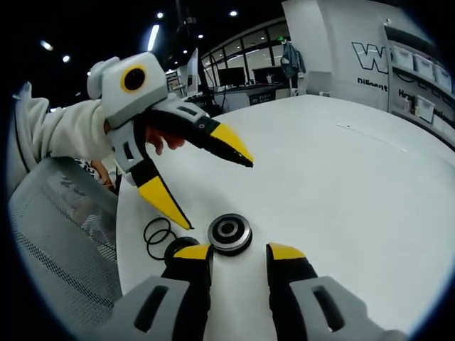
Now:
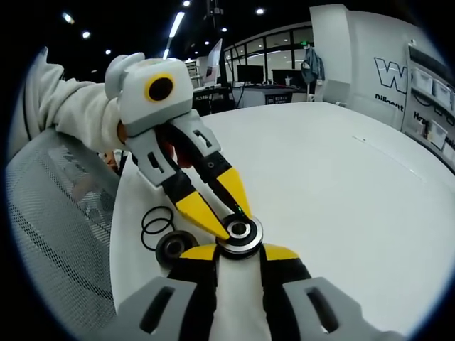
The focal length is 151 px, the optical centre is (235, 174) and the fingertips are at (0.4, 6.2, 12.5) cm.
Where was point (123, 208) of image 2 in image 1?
[124, 223]
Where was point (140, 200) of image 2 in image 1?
[139, 215]
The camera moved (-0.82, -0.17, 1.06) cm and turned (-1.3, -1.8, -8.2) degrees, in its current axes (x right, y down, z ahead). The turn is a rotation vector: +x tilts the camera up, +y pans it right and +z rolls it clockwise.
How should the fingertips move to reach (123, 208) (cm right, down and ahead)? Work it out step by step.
In image 1: (124, 223)
Lens distortion: too large to triangulate
Depth by eye ≈ 17.7 cm
Right of the camera ≈ -16.8 cm
Down from the camera ≈ 5.1 cm
Offset = (right, down, depth) - fingertips = (-16.8, 5.1, 17.7) - (0.4, 6.2, 12.5) = (-17.2, -1.1, 5.2) cm
Between the fingers? no
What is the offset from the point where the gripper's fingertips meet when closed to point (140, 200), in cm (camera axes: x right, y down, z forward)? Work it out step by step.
In image 1: (139, 215)
Lens distortion: too large to triangulate
Depth by eye ≈ 19.0 cm
Right of the camera ≈ -14.1 cm
Down from the camera ≈ 3.8 cm
Offset = (right, down, depth) - fingertips = (-14.1, 3.8, 19.0) - (0.4, 6.2, 12.5) = (-14.5, -2.4, 6.5) cm
Between the fingers? no
